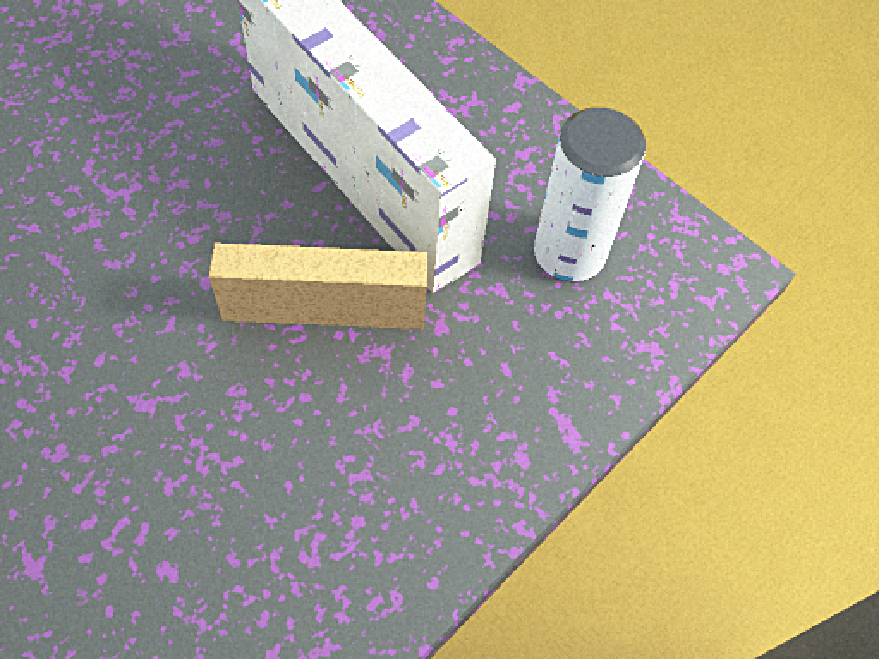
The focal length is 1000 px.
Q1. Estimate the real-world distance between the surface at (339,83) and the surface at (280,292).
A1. about 13.9 cm

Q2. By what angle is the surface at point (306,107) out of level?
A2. about 90 degrees

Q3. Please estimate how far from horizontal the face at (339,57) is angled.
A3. about 0 degrees

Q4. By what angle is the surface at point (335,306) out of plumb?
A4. about 0 degrees

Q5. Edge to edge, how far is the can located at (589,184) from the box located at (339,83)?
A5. about 4.0 cm

